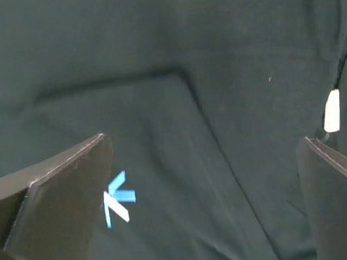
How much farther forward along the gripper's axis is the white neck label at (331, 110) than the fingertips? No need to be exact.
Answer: 3in
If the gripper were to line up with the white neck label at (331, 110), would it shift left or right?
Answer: right
